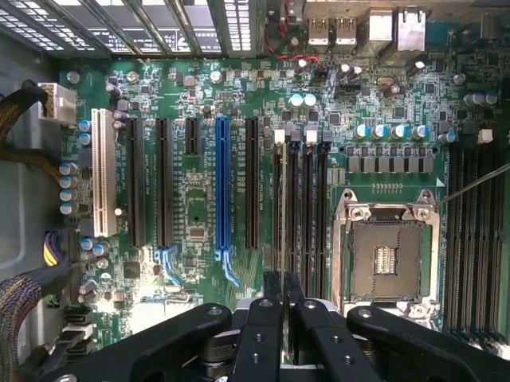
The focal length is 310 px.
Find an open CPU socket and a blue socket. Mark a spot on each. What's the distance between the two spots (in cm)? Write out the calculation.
Open CPU socket: at (386, 254), depth ≈ 22.3 cm
Blue socket: at (222, 183), depth ≈ 21.3 cm
Difference in the image plane ≈ 12.6 cm
Depth difference = 22.3 − 21.3 = 1.0 cm
Total distance = √(difference in the image plane² + depth difference²) = √(12.6² + 1.0²) = 12.6 cm
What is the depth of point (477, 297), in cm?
22.1
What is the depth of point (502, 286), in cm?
22.3
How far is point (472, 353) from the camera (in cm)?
8.0
